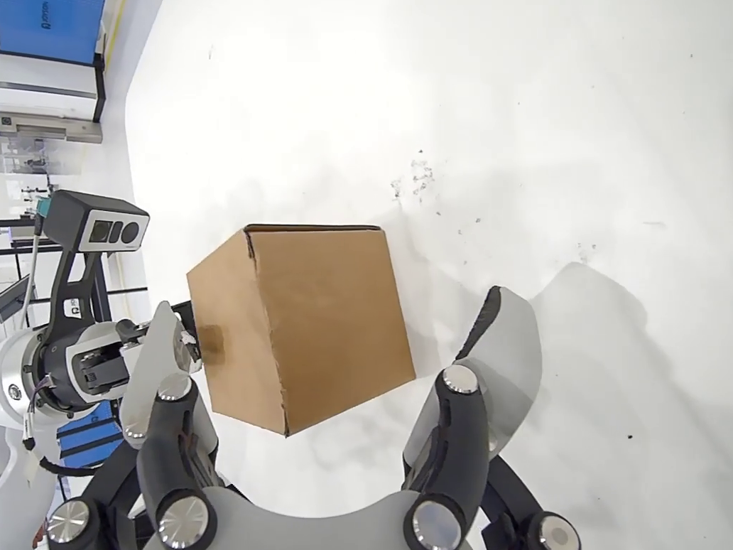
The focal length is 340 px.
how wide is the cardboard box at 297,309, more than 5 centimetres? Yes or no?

Yes

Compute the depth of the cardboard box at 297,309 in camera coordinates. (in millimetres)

145

